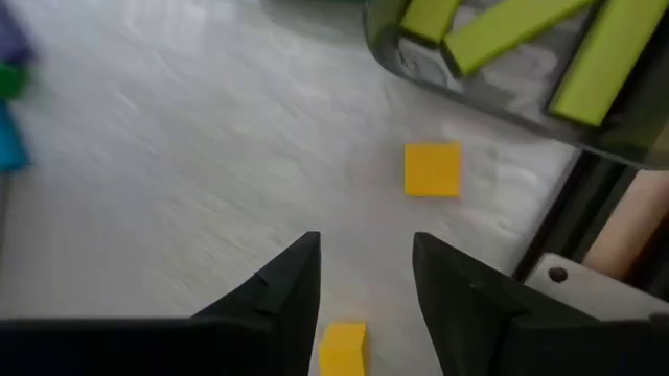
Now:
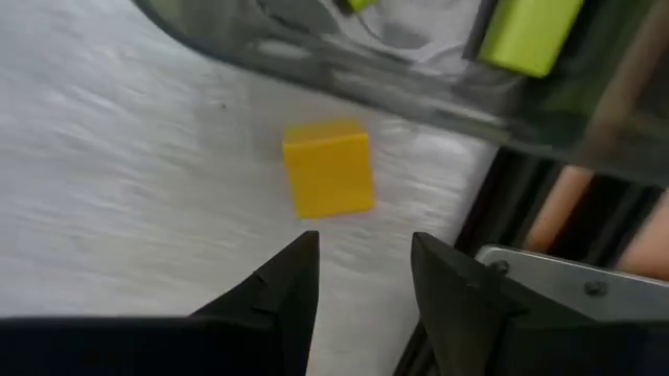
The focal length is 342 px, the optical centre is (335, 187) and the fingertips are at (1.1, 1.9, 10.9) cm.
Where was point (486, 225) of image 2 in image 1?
[552, 233]
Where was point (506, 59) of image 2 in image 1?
[567, 110]
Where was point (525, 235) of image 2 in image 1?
[587, 250]
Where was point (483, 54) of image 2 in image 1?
[551, 107]
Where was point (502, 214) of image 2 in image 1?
[564, 227]
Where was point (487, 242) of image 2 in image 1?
[548, 250]
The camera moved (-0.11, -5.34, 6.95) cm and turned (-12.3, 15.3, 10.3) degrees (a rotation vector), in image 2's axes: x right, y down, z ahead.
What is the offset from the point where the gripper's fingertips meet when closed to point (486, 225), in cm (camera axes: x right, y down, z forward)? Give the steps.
Match in image 1: (552, 233)
Lens distortion: small
Corrected for the turn = (552, 233) rotated by (12.3, -15.3, -10.3) degrees = (439, 131)
Parallax in y = 131 - 225 = -94 px
Pixels from centre = 131 - 187 = -56 px
Depth = (focal length * move down - pixels from centre * move ahead) / parallax = (342 * (-5.34) - (-56) * 6.95) / (-94) = (-1826.28 - (-389.2)) / (-94) = -1437.08 / (-94) = 15.3 cm
Right of the camera = (x - centre x) * depth / focal length = (486 - 335) * 15.3 / 342 = 6.8 cm
Down from the camera = (y - centre y) * depth / focal length = (225 - 187) * 15.3 / 342 = 1.7 cm
Offset = (right, down, depth) - fingertips = (6.8, 1.7, 15.3) - (1.1, 1.9, 10.9) = (5.7, -0.2, 4.4) cm
Between the fingers? no
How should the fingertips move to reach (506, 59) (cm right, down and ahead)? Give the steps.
Match in image 1: (567, 110)
Lens distortion: small
Corrected for the turn = (567, 110) rotated by (12.3, -15.3, -10.3) degrees = (442, 12)
Parallax in x = 442 - 506 = -64 px
Pixels from centre = 442 - 335 = 107 px
Depth = (focal length * move right - pixels from centre * move ahead) / parallax = (342 * (-0.11) - 107 * 6.95) / (-64) = (-37.62 - 743.65) / (-64) = -781.27 / (-64) = 12.2 cm
Right of the camera = (x - centre x) * depth / focal length = (506 - 335) * 12.2 / 342 = 6.1 cm
Down from the camera = (y - centre y) * depth / focal length = (59 - 187) * 12.2 / 342 = -4.6 cm
Offset = (right, down, depth) - fingertips = (6.1, -4.6, 12.2) - (1.1, 1.9, 10.9) = (5.0, -6.5, 1.3) cm
Between the fingers? no
